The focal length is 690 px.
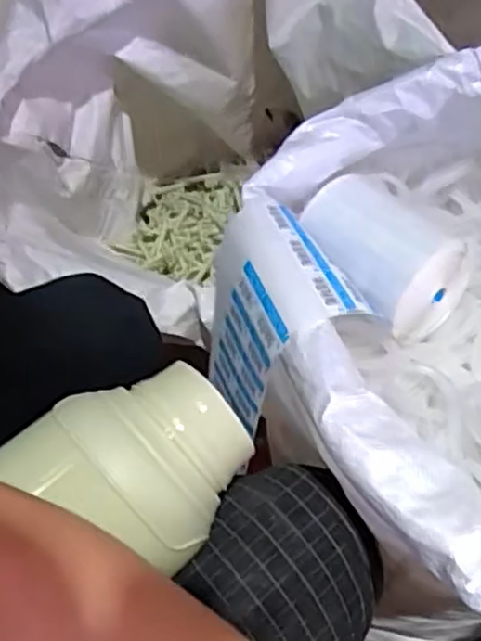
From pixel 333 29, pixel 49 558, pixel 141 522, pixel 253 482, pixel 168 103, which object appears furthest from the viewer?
pixel 168 103

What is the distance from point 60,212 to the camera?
1088mm

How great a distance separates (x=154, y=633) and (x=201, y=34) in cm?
89.1

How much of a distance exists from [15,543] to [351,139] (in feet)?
1.215

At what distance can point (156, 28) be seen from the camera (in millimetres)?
992

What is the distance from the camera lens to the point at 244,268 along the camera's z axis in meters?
0.484

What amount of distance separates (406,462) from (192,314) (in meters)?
0.456

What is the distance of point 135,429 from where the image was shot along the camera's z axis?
413mm

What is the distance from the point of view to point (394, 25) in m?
0.793

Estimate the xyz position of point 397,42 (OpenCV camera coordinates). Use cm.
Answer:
(18.4, -32.0, 80.0)

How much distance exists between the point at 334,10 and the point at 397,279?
1.568 ft

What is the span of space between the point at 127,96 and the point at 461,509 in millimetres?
883

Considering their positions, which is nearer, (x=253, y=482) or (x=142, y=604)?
(x=142, y=604)

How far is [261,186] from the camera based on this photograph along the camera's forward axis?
0.514 m

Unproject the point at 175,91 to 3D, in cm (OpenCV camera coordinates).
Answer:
(-9.1, -33.7, 106.3)

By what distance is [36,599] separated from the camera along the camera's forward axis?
0.298 meters

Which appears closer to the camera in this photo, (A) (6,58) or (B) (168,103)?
(A) (6,58)

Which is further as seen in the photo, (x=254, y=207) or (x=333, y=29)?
(x=333, y=29)

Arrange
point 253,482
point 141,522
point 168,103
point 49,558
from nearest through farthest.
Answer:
point 49,558 → point 141,522 → point 253,482 → point 168,103

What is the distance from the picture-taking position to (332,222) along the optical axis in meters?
0.516

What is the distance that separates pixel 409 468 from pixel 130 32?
2.624ft

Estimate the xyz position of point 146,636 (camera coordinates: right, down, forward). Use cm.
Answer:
(-4.0, 13.9, 30.1)

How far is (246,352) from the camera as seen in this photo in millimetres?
485
